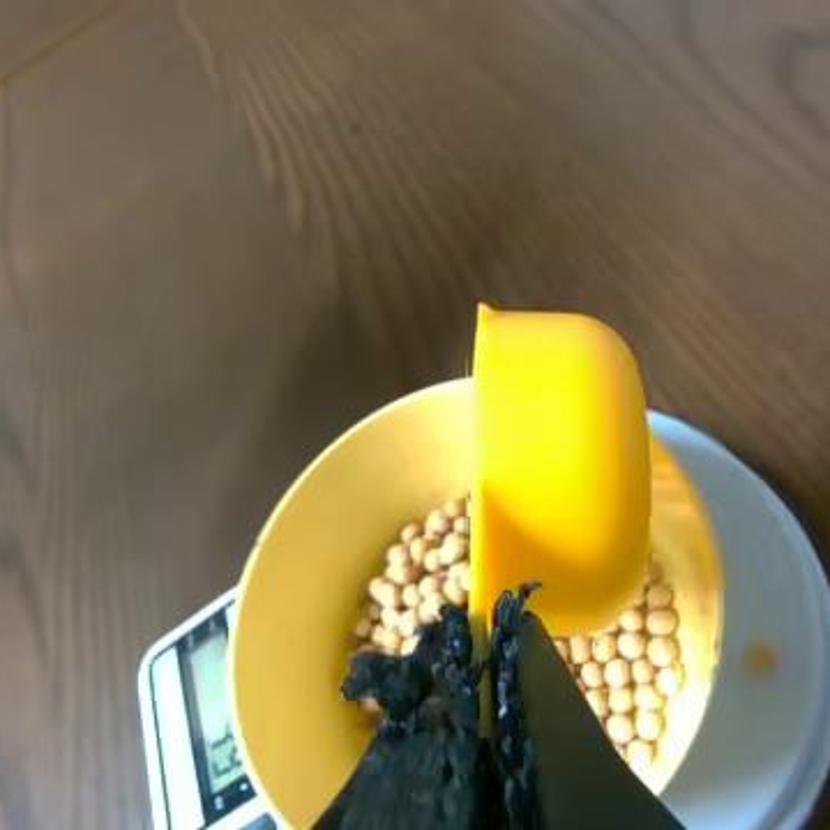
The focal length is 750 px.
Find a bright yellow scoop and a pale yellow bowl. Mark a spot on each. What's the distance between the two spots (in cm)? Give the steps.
Bright yellow scoop: at (554, 462), depth ≈ 12.8 cm
Pale yellow bowl: at (296, 575), depth ≈ 20.3 cm
Difference in the image plane ≈ 7.0 cm
Depth difference = 20.3 − 12.8 = 7.5 cm
Straight-line distance = √(difference in the image plane² + depth difference²) = √(7.0² + 7.5²) = 10.3 cm
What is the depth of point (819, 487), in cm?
23.7
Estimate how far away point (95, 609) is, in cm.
32.3
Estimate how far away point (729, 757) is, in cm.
17.3
